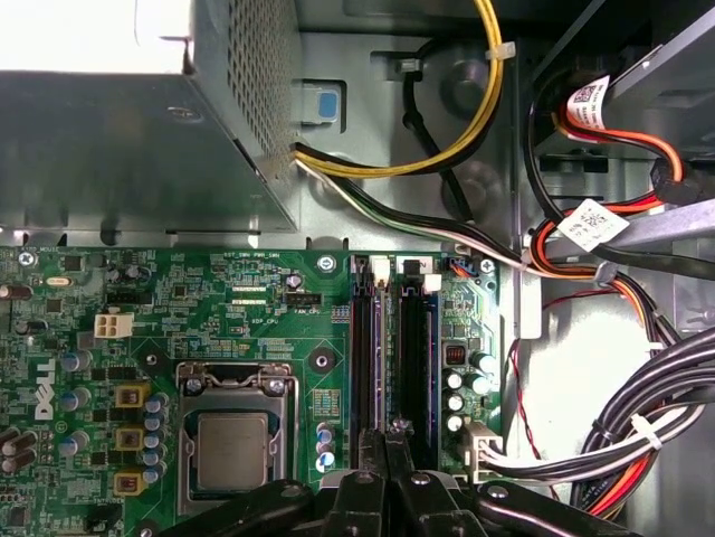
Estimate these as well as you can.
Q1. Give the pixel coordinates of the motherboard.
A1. (225, 312)

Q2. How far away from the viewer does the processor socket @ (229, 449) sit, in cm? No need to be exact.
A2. 19 centimetres

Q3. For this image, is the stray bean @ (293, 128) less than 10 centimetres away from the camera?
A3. not found

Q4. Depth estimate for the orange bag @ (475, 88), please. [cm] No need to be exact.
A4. not in view

